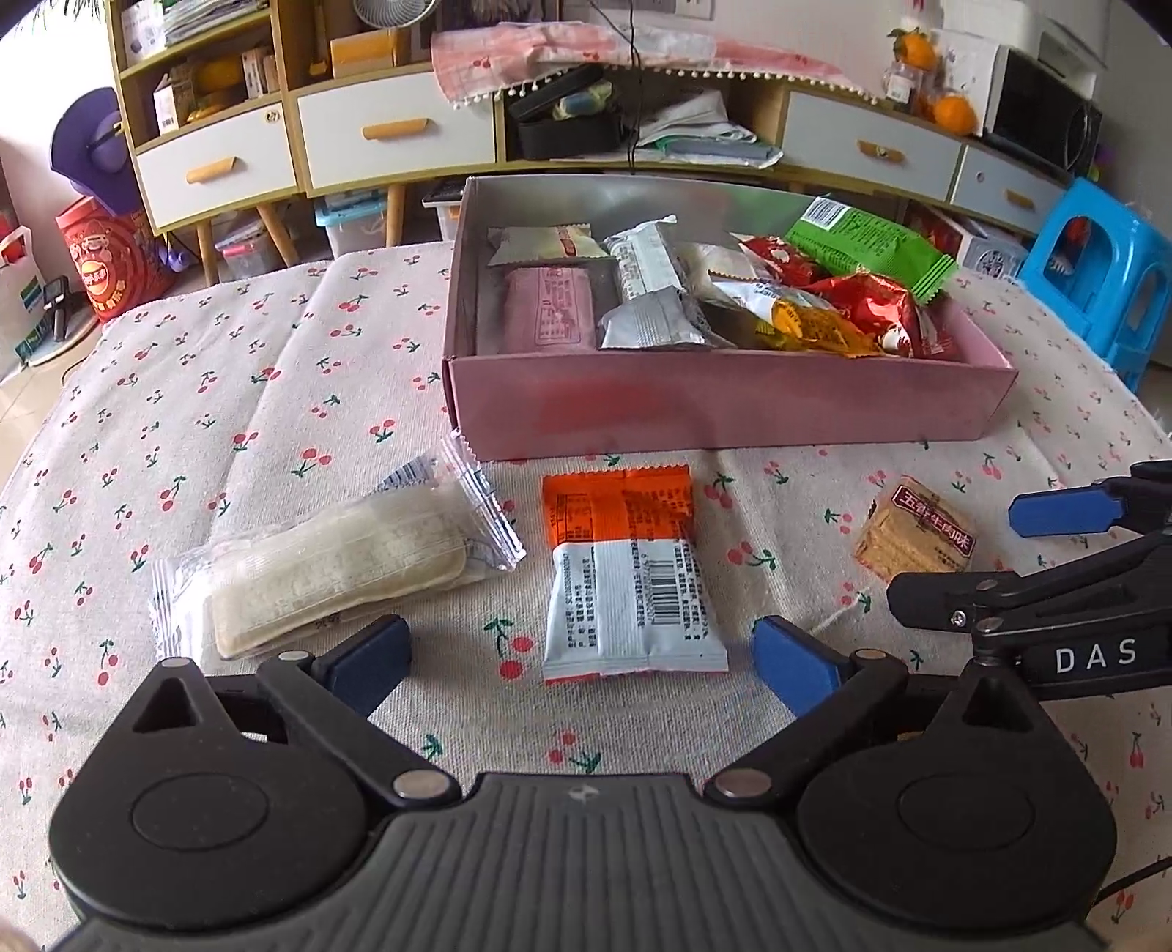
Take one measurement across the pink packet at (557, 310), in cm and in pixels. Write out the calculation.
Real size ≈ 3.6 cm
Opposite edges: (503, 310), (592, 310)
Size in the image = 592 − 503 = 89 px
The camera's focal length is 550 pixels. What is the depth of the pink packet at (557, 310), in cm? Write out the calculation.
Depth = focal length × real size ÷ size in the image = 550 × 3.6 ÷ 89 = 22.2 cm
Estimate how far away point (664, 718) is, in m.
0.133
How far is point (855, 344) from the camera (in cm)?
17.8
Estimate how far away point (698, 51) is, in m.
0.721
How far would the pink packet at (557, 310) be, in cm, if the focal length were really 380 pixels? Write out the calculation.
Depth = focal length × real size ÷ size in the image = 380 × 3.6 ÷ 89 = 15.4 cm
